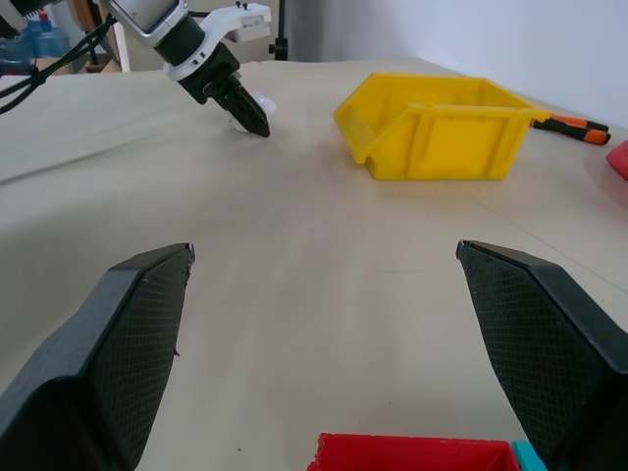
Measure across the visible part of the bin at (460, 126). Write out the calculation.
Real span ~ 18.9 cm
Edge pixels: (339, 126), (530, 126)
Apparent span = 530 - 339 = 191 px
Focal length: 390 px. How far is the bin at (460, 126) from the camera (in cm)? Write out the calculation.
Depth = focal length * real span / apparent span = 390 * 18.9 / 191 = 38.6 cm
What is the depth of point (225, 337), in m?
0.217
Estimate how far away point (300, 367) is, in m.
0.203
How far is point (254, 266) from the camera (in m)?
0.267
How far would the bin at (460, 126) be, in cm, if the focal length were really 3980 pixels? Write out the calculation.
Depth = focal length * real span / apparent span = 3980 * 18.9 / 191 = 393.8 cm
